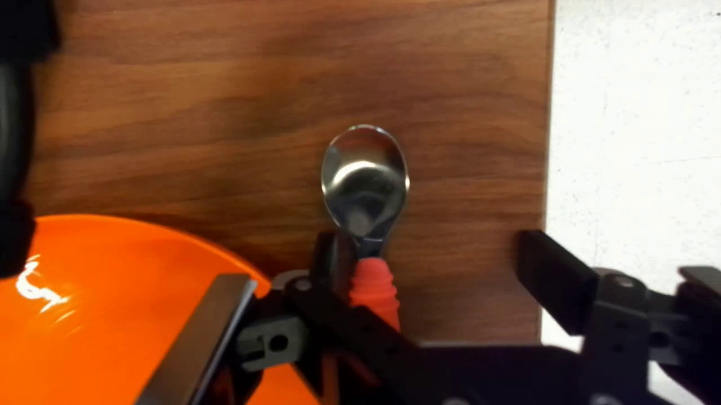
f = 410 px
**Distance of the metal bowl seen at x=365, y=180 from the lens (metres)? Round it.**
around 0.15 metres

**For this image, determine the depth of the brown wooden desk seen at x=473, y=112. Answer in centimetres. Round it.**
around 15 centimetres

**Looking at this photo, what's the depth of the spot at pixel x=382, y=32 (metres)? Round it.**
around 0.14 metres

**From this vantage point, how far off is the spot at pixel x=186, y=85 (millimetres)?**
around 148 millimetres

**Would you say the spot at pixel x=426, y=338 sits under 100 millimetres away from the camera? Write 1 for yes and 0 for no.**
0

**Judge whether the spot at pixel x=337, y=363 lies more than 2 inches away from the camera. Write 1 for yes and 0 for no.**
1

